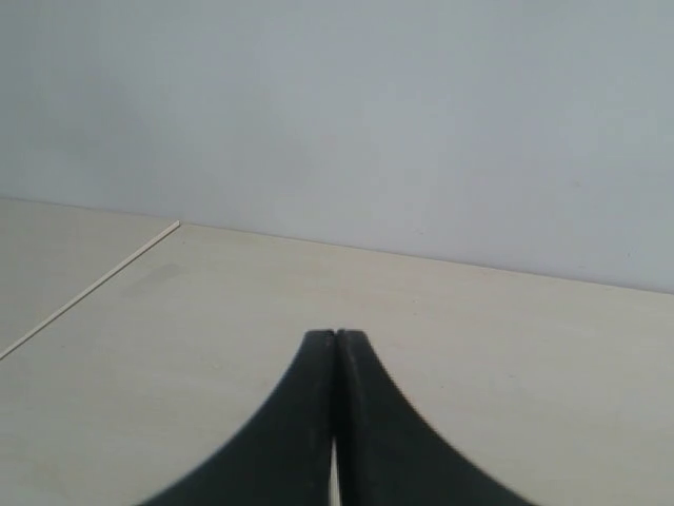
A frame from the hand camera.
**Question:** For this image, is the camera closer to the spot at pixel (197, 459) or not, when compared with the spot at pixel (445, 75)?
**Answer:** Yes

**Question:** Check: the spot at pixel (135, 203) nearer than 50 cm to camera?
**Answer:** No

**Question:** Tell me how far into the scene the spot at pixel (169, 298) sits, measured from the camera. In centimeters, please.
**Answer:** About 59.1 cm.

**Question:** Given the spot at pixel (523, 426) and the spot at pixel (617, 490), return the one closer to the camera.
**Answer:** The spot at pixel (617, 490) is in front.

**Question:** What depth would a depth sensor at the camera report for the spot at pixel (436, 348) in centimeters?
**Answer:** It's 52.5 cm away.

